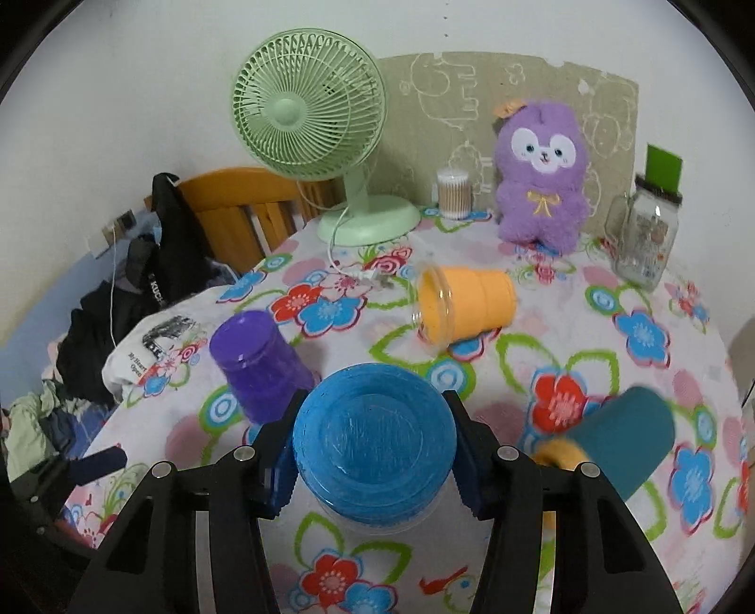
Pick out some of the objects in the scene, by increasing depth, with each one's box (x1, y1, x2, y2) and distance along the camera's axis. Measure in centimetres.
- purple cup: [210, 310, 314, 423], 18.5 cm
- orange cup: [413, 266, 516, 350], 21.0 cm
- green desk fan: [232, 29, 420, 246], 25.3 cm
- purple plush toy: [495, 102, 589, 253], 28.7 cm
- cotton swab container: [437, 168, 472, 220], 41.3 cm
- wooden chair: [178, 167, 336, 273], 68.8 cm

